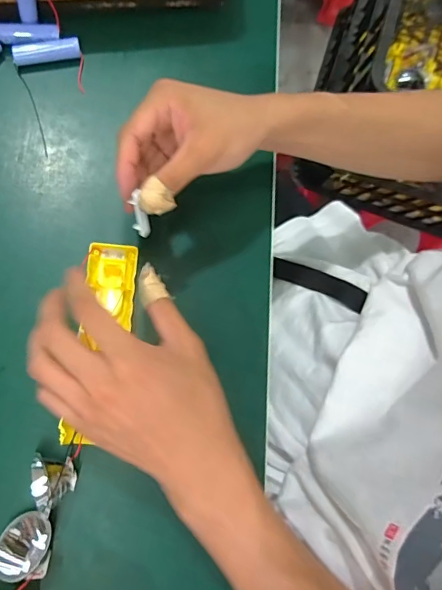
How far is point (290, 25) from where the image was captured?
1347mm

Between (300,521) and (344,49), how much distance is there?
0.647 meters

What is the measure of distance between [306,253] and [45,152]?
1.060ft

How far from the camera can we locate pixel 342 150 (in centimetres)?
37.5

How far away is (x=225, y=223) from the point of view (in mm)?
405

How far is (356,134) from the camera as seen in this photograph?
0.359 metres

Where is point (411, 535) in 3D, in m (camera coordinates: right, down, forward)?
(0.107, 0.138, 0.286)

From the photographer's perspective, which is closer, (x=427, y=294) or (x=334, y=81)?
(x=427, y=294)

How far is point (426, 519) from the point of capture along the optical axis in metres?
0.291

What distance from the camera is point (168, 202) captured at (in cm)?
29.6

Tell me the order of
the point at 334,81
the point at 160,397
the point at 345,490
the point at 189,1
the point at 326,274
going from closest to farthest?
the point at 160,397
the point at 345,490
the point at 189,1
the point at 326,274
the point at 334,81

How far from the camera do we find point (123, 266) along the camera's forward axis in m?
0.359

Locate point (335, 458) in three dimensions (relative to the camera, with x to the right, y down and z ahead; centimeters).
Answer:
(8.5, 12.6, 36.8)

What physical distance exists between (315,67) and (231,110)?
118.3 cm

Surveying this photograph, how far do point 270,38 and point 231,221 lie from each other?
0.667 ft

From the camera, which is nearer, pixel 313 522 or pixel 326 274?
pixel 313 522

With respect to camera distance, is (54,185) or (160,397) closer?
(160,397)

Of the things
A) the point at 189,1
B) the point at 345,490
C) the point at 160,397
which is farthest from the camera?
the point at 189,1

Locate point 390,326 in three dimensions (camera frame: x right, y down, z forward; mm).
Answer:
(152, 26, 431)

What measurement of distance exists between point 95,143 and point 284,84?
109.8cm

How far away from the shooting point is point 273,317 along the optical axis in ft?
1.652

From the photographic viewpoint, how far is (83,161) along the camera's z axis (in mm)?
377

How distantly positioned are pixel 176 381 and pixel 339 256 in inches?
13.61
